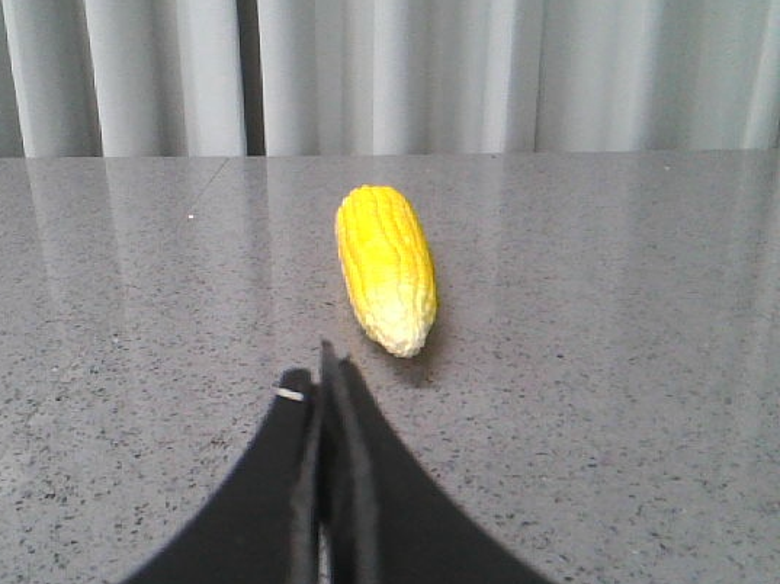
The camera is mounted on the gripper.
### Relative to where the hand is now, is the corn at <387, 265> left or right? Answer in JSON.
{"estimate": "right"}

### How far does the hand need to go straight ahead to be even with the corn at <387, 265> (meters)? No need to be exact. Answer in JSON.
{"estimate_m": 0.23}

